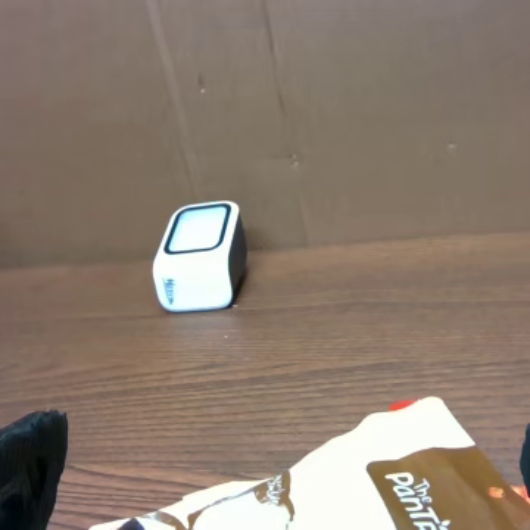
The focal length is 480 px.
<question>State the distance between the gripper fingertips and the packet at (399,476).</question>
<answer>17 cm</answer>
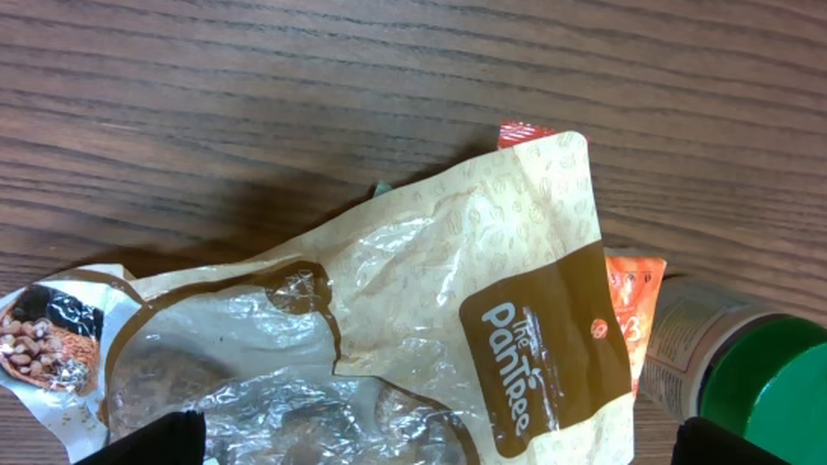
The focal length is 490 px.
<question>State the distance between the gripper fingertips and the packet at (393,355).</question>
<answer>8 cm</answer>
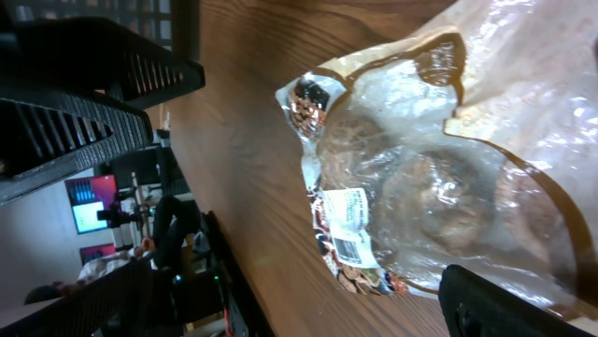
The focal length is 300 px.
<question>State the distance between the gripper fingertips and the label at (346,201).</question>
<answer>9 cm</answer>
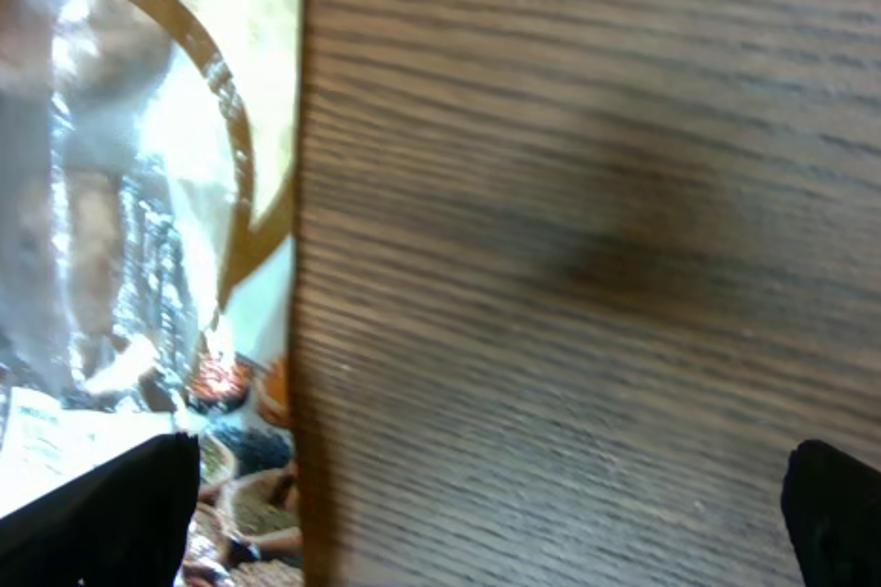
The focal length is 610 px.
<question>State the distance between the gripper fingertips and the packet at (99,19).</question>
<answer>12 cm</answer>
